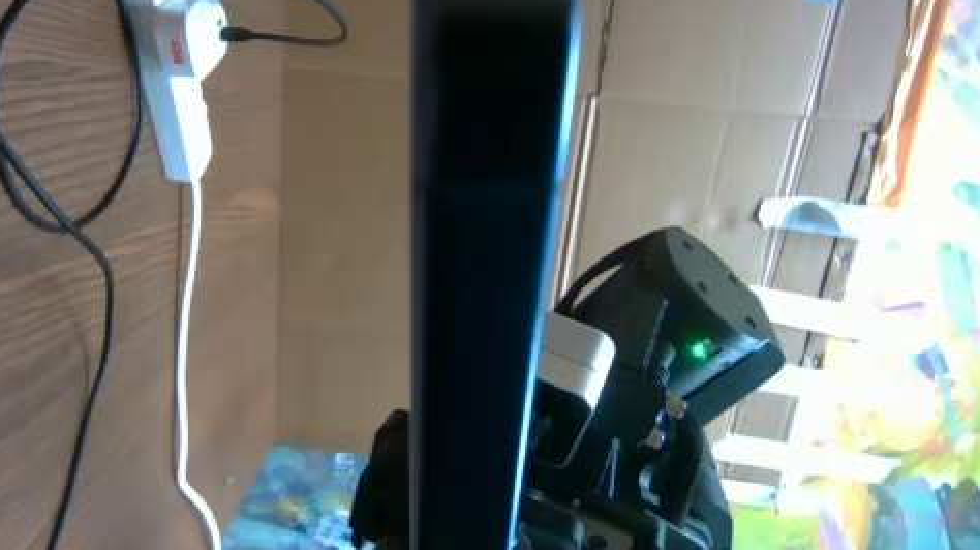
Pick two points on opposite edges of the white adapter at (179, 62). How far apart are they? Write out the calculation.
Physical span ~ 6.3 cm
Edge pixels: (142, 72), (224, 51)
Span in pixels = sqrt((224 - 142)**2 + (72 - 51)**2) = 85 px
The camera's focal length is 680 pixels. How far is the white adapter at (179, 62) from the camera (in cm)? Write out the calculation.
Distance = focal length * physical span / span in pixels = 680 * 6.3 / 85 = 50.4 cm
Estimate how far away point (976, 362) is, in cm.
106.5
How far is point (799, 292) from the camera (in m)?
1.016
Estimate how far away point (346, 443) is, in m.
1.118
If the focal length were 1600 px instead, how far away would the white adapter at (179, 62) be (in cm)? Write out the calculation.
Distance = focal length * physical span / span in pixels = 1600 * 6.3 / 85 = 118.6 cm
